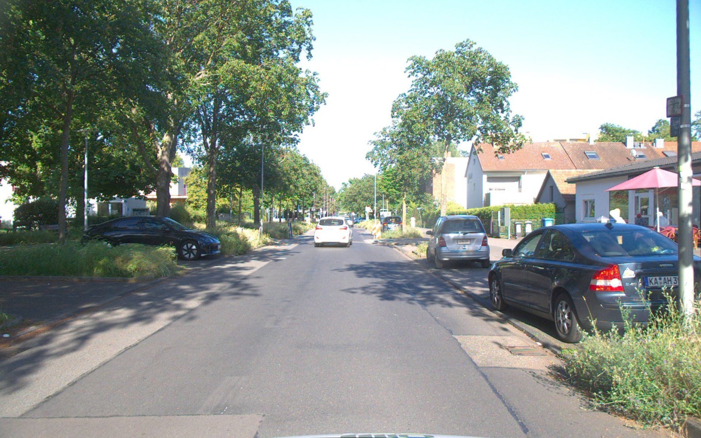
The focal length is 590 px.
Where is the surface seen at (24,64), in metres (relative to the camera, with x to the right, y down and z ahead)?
(-6.08, -2.63, 10.80)

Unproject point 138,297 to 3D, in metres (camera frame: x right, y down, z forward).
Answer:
(-4.28, 1.54, 11.59)

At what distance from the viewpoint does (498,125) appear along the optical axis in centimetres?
2397

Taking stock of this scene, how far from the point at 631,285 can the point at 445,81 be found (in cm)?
1616

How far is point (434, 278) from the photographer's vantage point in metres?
15.5

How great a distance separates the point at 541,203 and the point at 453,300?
30305mm

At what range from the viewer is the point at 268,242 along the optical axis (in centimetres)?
3397

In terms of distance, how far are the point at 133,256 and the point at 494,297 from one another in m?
9.69

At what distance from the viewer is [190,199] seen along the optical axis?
70.2m

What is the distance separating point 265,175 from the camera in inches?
1616

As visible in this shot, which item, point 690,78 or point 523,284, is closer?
point 690,78

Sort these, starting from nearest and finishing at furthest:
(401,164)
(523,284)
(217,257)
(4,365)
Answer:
1. (4,365)
2. (523,284)
3. (217,257)
4. (401,164)

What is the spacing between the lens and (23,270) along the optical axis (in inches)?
566

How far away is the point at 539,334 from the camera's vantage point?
26.3 ft

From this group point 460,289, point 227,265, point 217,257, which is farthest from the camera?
point 217,257

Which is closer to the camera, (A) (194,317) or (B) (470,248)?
(A) (194,317)

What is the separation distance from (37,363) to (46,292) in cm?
636

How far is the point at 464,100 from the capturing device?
22464 millimetres

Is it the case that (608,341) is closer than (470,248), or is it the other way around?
(608,341)

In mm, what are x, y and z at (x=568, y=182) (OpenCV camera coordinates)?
(14323, -2113, 39759)

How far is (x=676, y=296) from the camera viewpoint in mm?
6039

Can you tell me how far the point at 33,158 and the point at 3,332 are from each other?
22031 millimetres

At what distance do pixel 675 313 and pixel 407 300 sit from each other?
550cm
